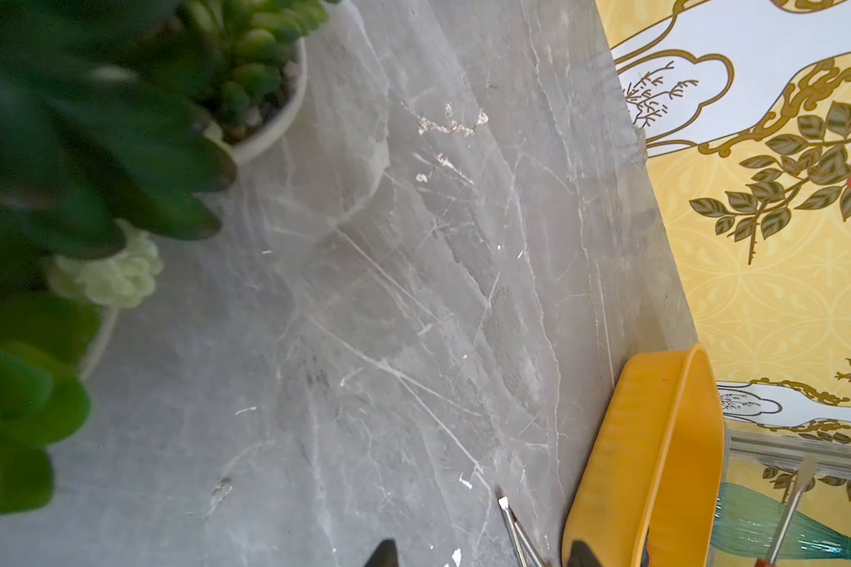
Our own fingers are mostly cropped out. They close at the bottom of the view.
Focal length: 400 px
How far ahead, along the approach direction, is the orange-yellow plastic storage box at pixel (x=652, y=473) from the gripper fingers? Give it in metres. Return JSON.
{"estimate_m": 0.154}
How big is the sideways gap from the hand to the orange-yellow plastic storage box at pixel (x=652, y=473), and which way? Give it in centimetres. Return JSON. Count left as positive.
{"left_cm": -12.8}
